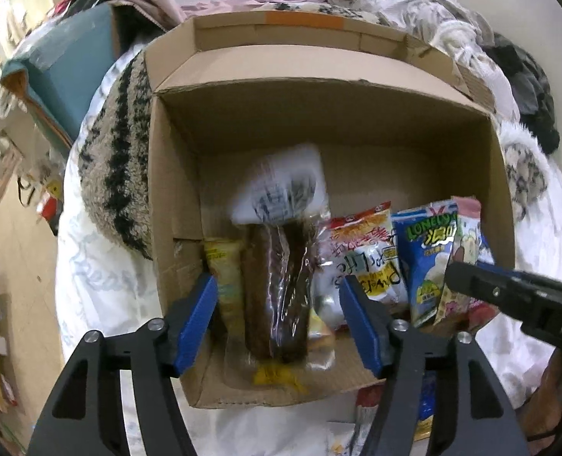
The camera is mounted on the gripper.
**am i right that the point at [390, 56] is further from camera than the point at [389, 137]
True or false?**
True.

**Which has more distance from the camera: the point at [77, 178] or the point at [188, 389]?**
It would be the point at [77, 178].

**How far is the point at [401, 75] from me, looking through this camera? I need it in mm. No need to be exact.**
Looks like 151 mm.

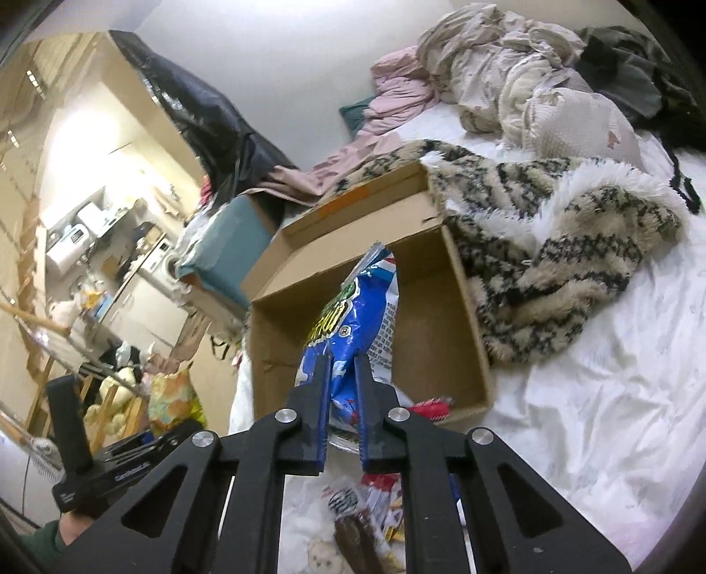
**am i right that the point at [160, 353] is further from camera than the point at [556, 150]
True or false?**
True.

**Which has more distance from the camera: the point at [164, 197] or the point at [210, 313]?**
It would be the point at [164, 197].

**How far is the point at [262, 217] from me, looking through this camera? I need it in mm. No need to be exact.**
Looks like 991 mm.

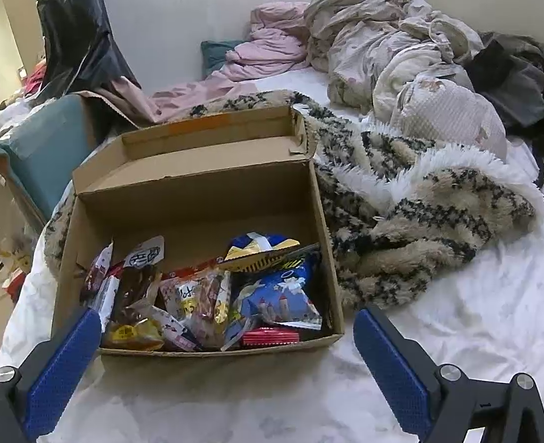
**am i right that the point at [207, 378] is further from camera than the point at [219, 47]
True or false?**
False.

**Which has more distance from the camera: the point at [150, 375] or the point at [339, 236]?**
It would be the point at [339, 236].

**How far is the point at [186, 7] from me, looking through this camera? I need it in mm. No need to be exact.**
Looks like 1336 mm.

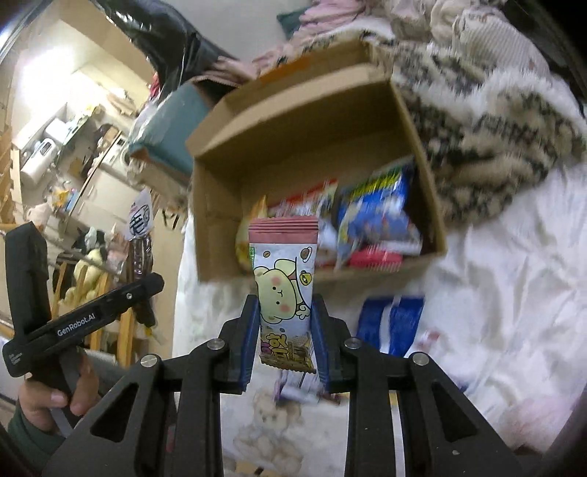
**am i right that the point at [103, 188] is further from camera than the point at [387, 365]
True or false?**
True.

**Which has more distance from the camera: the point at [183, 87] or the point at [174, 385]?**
It would be the point at [183, 87].

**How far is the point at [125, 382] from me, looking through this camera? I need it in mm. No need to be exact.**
Looks like 49 mm.

